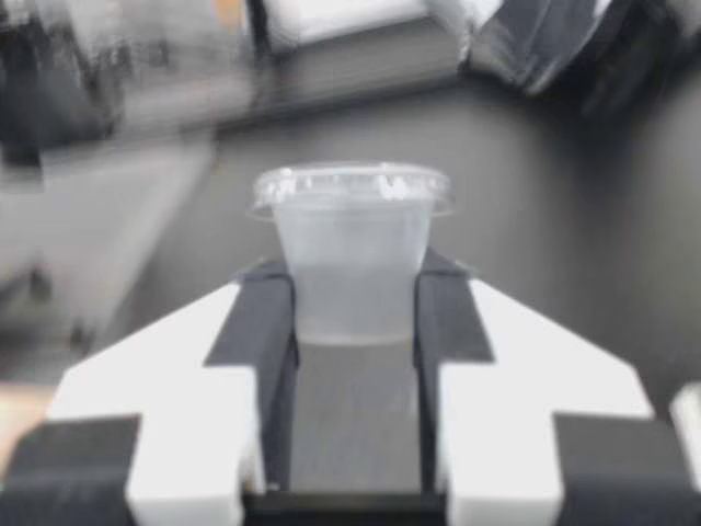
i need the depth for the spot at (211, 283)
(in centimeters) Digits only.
46.2
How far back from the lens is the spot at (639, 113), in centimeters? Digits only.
49.0
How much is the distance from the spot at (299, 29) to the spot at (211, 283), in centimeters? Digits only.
44.2
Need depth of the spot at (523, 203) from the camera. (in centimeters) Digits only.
44.1
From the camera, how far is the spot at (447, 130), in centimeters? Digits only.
55.2
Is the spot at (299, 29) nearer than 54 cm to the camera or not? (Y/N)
N.
